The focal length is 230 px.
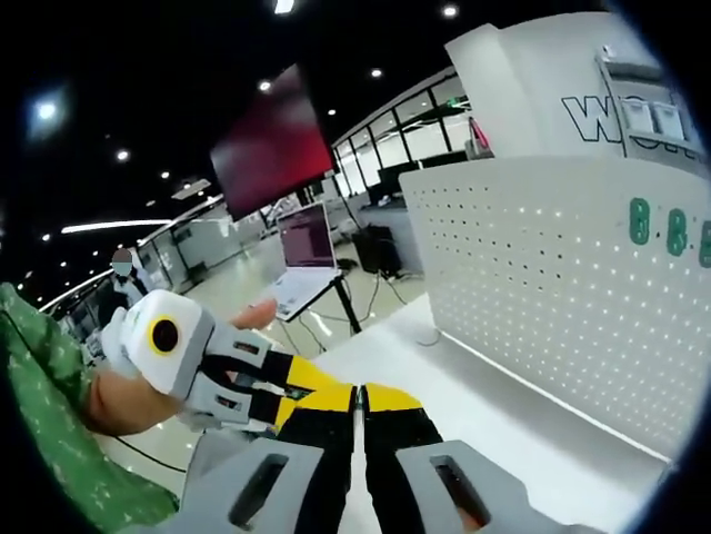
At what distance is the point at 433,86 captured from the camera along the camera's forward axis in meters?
2.746

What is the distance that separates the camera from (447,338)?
507 mm

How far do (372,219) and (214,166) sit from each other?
7.174 ft

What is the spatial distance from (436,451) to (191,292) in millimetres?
6668

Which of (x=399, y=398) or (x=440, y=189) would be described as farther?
(x=440, y=189)

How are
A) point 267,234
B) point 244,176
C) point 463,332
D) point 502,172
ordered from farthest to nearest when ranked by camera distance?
point 267,234
point 244,176
point 463,332
point 502,172

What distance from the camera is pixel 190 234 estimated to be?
15.873 ft

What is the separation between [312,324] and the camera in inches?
92.99

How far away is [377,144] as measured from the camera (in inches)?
188.99

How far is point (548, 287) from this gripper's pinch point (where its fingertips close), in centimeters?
25.2

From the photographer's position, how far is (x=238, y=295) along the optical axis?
3.953 meters

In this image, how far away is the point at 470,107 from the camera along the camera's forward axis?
246.8 cm

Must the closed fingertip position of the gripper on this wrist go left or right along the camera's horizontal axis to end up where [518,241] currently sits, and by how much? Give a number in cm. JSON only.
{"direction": "right", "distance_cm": 19.1}

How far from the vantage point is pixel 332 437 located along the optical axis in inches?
2.41

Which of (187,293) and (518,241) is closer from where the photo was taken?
(518,241)

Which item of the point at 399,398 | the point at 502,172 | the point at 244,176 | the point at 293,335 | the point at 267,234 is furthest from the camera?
the point at 267,234

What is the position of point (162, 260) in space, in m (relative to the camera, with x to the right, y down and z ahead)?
(-5.262, -0.391, 4.670)

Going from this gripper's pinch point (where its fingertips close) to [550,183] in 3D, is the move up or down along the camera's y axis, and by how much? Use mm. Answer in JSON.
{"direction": "up", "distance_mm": 152}

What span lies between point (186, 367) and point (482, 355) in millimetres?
483

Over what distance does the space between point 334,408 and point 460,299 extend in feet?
1.281

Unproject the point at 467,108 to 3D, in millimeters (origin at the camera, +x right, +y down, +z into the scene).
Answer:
(1586, -2450, 2535)

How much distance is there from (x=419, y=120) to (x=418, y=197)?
4168mm

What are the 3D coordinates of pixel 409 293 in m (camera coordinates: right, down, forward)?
(0.499, 0.176, 2.297)

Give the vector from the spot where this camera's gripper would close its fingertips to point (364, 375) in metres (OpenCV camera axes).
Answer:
(0.002, 0.168, 0.366)

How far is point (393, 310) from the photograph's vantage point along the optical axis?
6.943ft

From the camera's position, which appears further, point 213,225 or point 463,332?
point 213,225

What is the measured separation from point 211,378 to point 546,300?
37.2 centimetres
